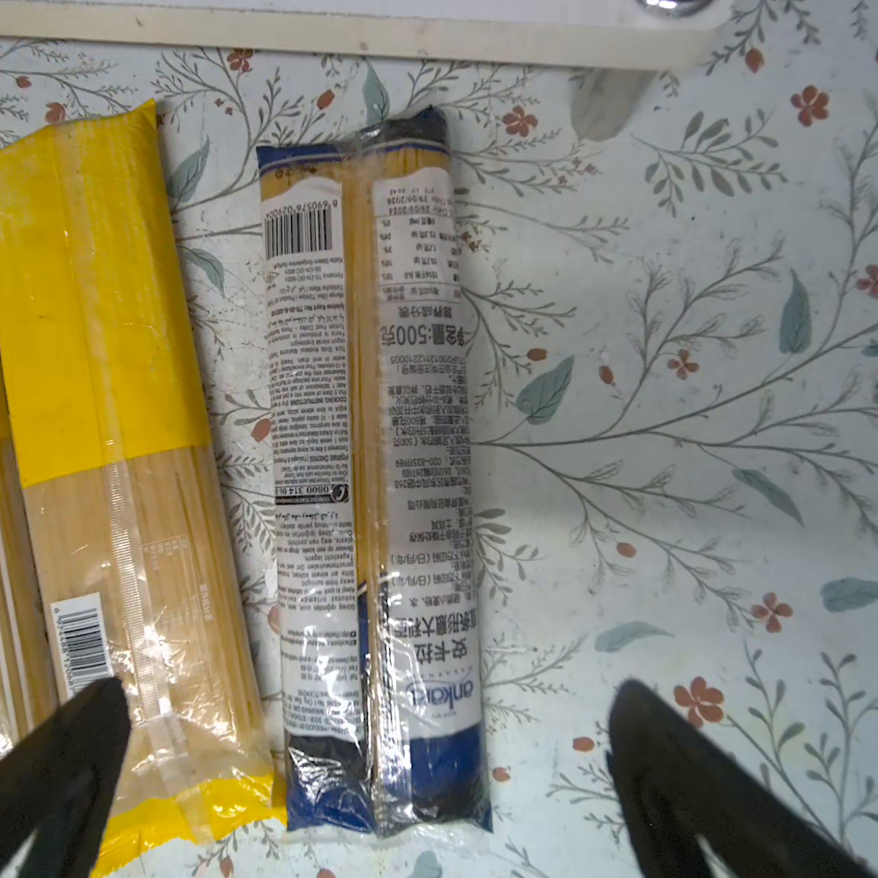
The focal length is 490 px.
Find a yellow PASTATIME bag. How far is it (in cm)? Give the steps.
Pixel: (137, 574)
Endpoints: (57, 125), (184, 837)
Size in the image = √((184 − 57)² + (837 − 125)²) = 723 px
Physical size ≈ 29.5 cm
Depth = focal length × physical size / size in the image = 490 × 29.5 / 723 = 20.0 cm
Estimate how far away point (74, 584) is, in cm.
20.0
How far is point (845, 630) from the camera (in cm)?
20.2
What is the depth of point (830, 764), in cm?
19.9
